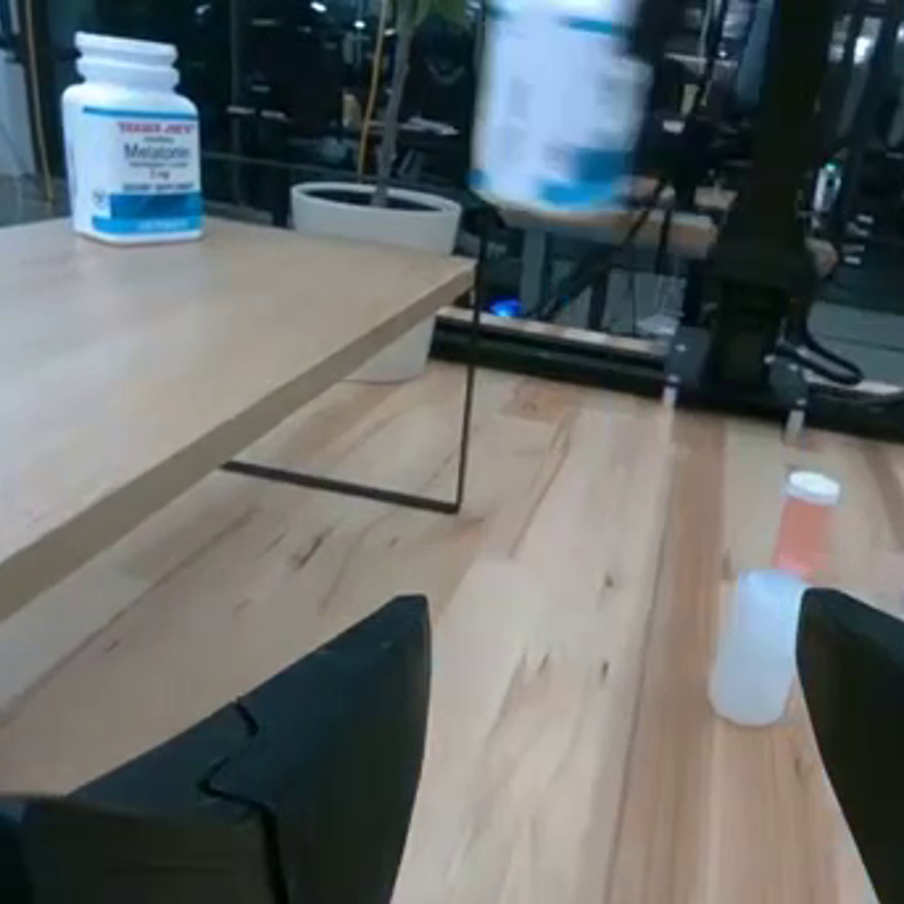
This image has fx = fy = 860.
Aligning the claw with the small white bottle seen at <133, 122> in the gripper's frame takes 0.181m to the left and 0.078m up.
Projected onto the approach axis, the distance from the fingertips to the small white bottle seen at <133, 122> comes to 0.292m.
